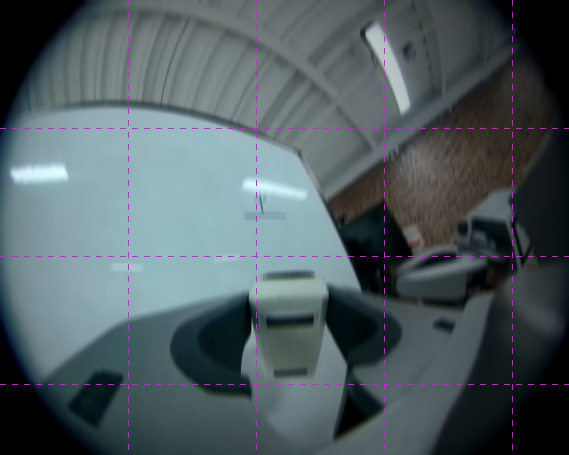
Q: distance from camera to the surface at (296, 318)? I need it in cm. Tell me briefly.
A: Looks like 7.4 centimeters.
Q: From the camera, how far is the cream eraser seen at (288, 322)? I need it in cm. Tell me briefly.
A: It's about 7.4 centimeters away.
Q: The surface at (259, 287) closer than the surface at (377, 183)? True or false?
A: true
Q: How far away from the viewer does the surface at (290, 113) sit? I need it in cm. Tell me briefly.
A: It's about 121.8 centimeters away.
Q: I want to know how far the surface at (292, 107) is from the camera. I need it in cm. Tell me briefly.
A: 115.2 centimeters, roughly.
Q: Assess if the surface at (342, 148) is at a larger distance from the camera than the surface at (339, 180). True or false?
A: false
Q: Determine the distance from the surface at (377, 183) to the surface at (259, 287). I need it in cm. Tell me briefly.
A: Looks like 234.5 centimeters.
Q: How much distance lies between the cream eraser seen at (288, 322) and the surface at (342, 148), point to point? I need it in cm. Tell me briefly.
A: Just about 236.1 centimeters.
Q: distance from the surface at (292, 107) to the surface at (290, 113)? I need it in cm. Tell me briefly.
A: They're about 7.4 centimeters apart.
